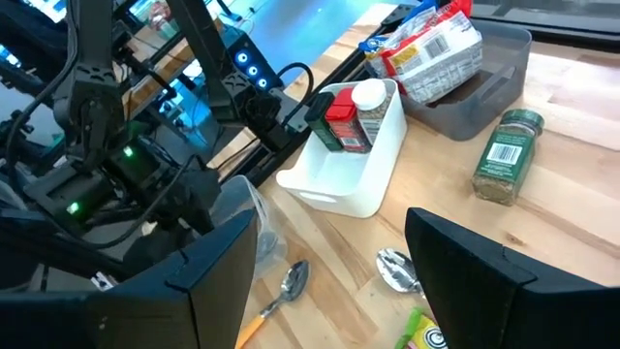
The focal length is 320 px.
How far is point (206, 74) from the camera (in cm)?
48.4
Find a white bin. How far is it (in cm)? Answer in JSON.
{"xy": [336, 180], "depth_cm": 50.0}
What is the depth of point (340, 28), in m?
2.48
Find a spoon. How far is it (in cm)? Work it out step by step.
Position in the image: (394, 265)
Edge pixels: (388, 248), (405, 292)
Apparent size = sqrt((405 - 388)^2 + (292 - 248)^2) = 47 px
Physical size ≈ 5.2 cm
Distance from the camera = focal length * physical size / apparent size = 320 * 5.2 / 47 = 35.4 cm
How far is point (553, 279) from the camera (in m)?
0.06
